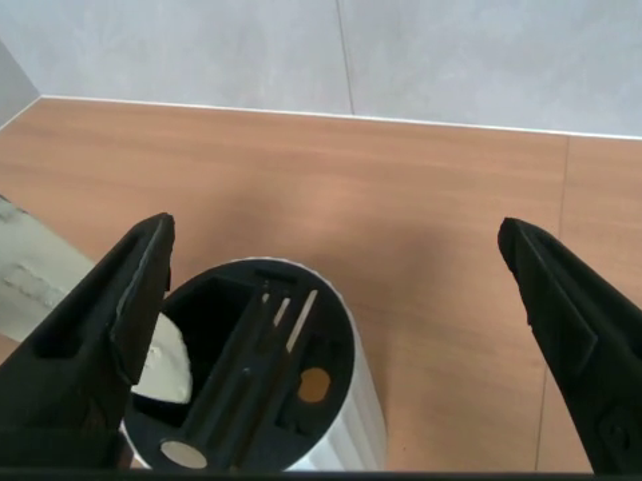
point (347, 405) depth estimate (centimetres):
24.0
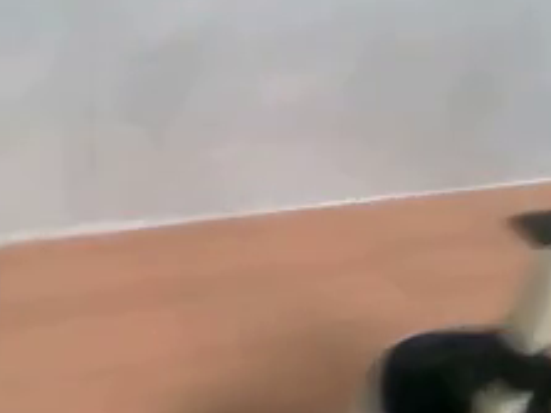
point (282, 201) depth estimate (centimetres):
99.2
